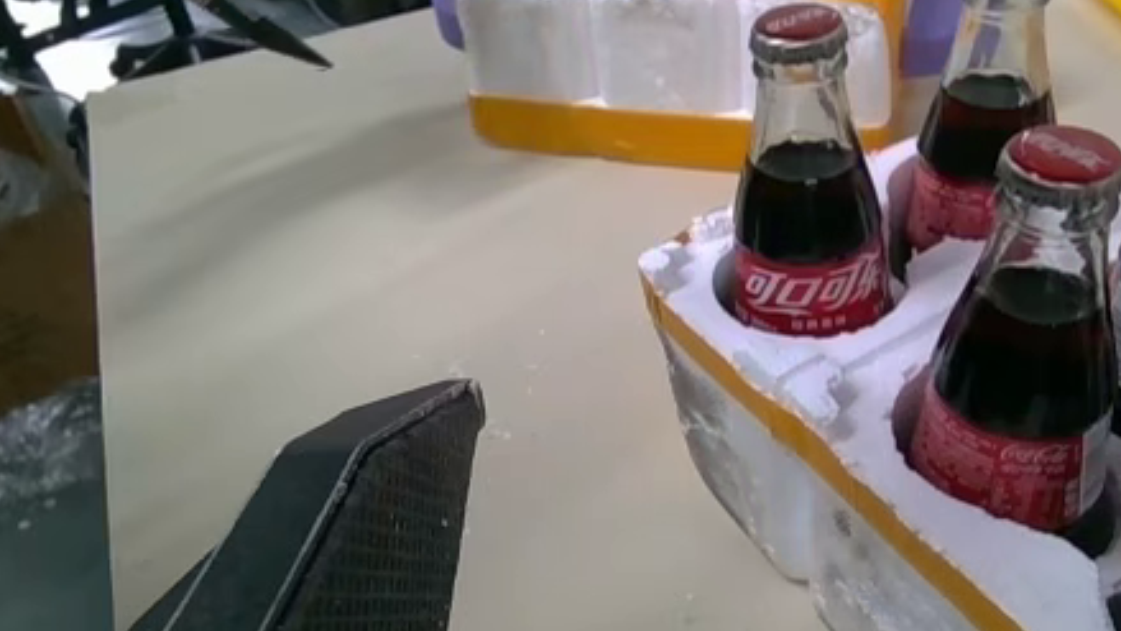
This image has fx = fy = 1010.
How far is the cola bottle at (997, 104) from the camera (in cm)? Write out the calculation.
True size ≈ 3.9 cm
Edges: (940, 90), (1053, 119)
Apparent size = √((1053 − 940)² + (119 − 90)²) = 117 px
Distance = focal length × true size ÷ apparent size = 1010 × 3.9 ÷ 117 = 33.7 cm
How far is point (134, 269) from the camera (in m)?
0.54
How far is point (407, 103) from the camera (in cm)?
65.9
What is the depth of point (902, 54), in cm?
55.3
